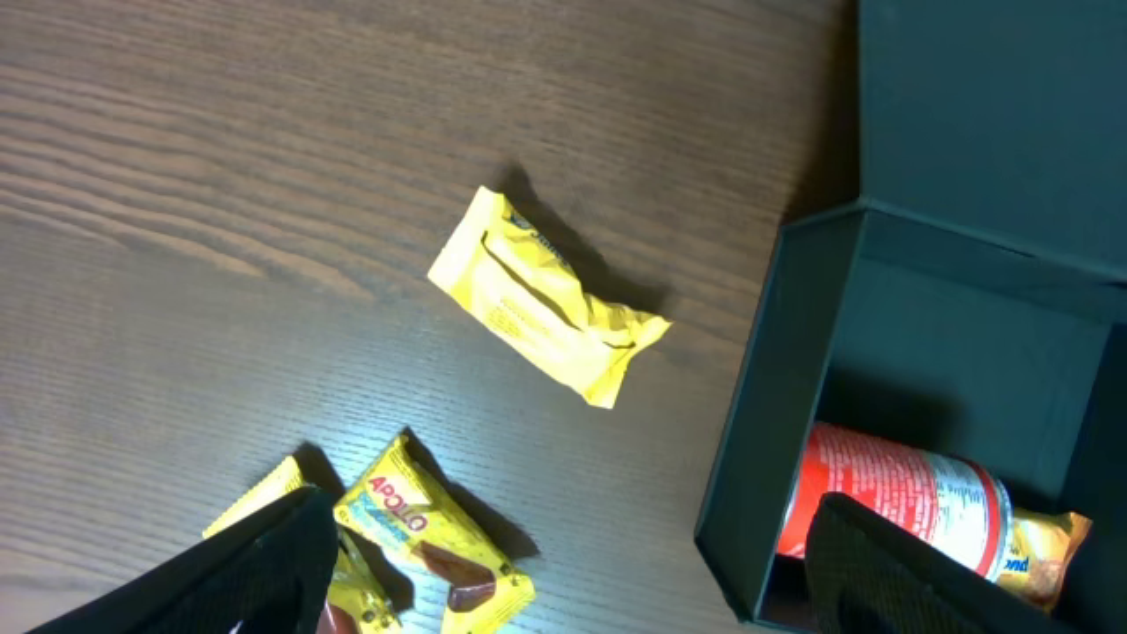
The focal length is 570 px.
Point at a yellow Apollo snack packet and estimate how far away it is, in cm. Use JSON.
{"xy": [499, 270], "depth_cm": 27.3}
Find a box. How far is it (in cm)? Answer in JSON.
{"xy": [937, 342], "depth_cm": 31.4}
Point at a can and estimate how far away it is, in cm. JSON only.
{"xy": [934, 492], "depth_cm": 24.9}
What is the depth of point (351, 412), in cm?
30.9
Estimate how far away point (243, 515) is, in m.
0.286
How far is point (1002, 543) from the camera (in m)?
0.248
